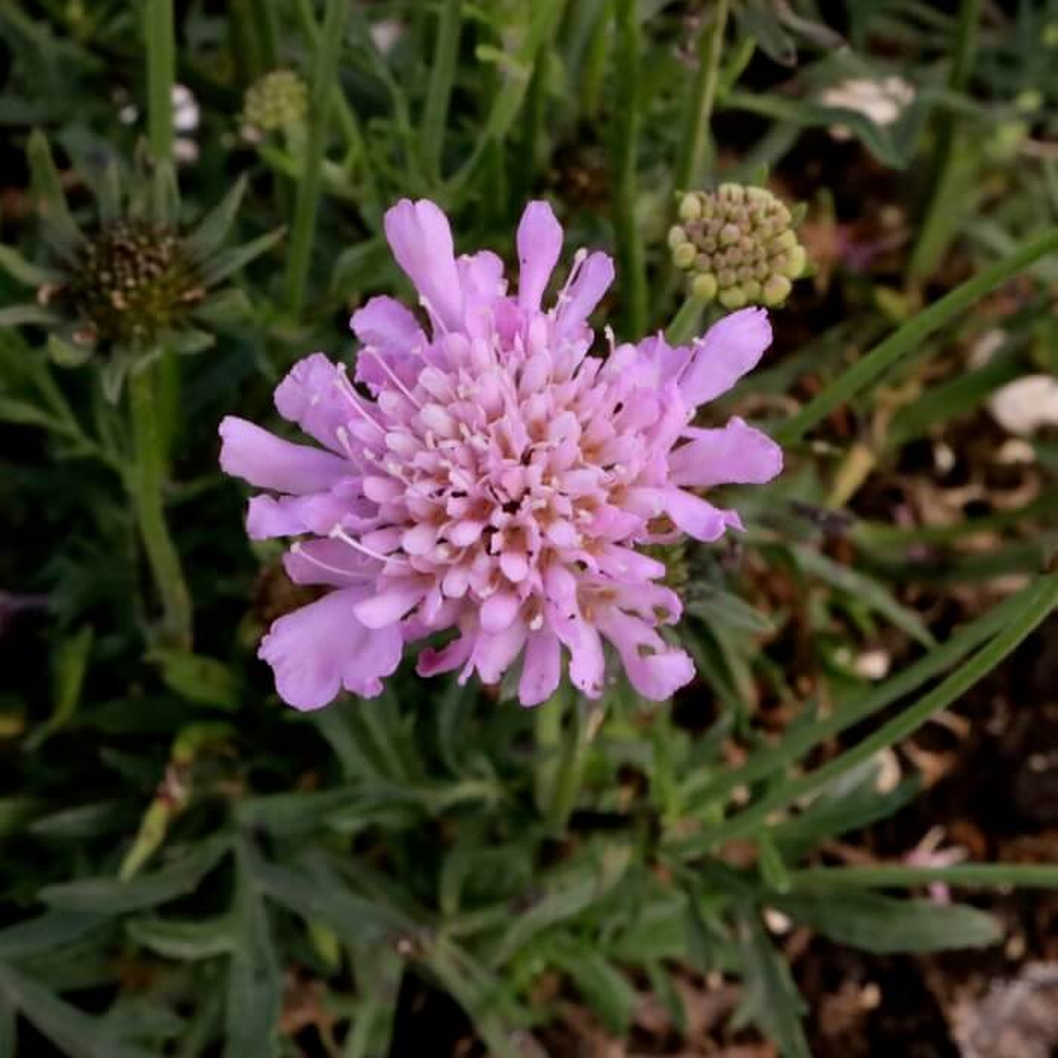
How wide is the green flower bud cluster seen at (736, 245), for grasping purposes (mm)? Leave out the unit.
12
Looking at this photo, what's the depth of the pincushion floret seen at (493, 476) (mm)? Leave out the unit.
200
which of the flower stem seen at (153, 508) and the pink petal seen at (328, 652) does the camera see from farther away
flower stem
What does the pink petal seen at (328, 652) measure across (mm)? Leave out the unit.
12
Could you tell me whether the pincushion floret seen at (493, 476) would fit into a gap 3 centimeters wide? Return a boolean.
False
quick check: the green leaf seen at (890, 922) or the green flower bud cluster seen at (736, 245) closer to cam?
green flower bud cluster
